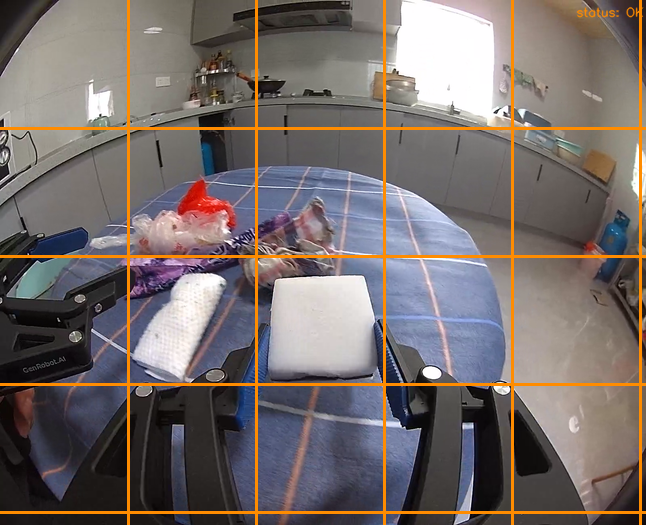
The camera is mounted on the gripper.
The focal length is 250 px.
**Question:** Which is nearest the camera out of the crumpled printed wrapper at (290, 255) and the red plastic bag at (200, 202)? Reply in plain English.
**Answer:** The crumpled printed wrapper, it seems.

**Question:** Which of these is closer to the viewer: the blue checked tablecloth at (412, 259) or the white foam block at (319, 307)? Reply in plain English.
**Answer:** The white foam block is closer.

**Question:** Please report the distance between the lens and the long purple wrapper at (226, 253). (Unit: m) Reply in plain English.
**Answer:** Close to 0.242 m.

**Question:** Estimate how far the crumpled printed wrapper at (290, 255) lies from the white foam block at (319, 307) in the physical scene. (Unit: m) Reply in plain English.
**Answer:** 0.096 m

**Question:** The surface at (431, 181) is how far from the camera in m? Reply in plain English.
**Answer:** Roughly 1.668 m from the viewpoint.

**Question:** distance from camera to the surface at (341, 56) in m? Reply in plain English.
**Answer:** About 1.624 m.

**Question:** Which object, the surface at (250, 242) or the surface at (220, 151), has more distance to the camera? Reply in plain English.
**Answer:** My answer is the surface at (220, 151).

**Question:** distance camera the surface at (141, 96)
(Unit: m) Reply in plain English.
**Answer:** The camera is 1.144 m from the surface at (141, 96).

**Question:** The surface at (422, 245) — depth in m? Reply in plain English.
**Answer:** Roughly 0.287 m from the viewpoint.

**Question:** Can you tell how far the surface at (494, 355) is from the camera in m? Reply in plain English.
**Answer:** Close to 0.157 m.

